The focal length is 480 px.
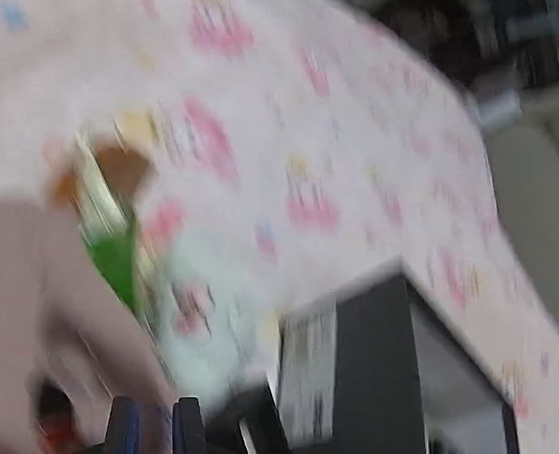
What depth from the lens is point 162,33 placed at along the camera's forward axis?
34.2cm

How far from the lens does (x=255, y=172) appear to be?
38.6 centimetres

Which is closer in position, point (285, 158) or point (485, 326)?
point (285, 158)

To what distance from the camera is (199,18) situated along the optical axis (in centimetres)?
39.0

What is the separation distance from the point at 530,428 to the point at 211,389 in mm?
581

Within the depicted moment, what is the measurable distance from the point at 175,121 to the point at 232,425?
0.709 ft

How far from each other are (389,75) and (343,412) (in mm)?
849

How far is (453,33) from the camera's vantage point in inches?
70.19

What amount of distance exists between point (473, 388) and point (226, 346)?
1.017 ft

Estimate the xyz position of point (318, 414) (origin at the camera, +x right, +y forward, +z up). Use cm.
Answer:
(2.9, 28.5, -11.7)

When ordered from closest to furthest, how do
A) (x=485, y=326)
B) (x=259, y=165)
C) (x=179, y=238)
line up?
(x=179, y=238) → (x=259, y=165) → (x=485, y=326)

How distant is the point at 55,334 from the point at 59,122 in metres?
0.145

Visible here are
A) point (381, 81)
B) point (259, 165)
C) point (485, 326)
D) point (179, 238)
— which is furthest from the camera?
point (381, 81)

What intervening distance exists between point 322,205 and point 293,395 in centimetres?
20.7

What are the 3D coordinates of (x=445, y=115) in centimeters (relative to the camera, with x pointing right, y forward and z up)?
(40.3, 105.8, 26.7)

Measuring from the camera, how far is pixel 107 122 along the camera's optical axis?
0.911 feet

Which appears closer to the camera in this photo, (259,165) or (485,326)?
(259,165)

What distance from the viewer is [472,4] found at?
65.71 inches

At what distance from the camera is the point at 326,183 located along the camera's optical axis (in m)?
0.486

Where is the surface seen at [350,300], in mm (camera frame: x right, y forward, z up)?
(52, 337, -51)

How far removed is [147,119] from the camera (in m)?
0.309

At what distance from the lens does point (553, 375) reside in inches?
25.77

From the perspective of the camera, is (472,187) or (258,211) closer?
(258,211)
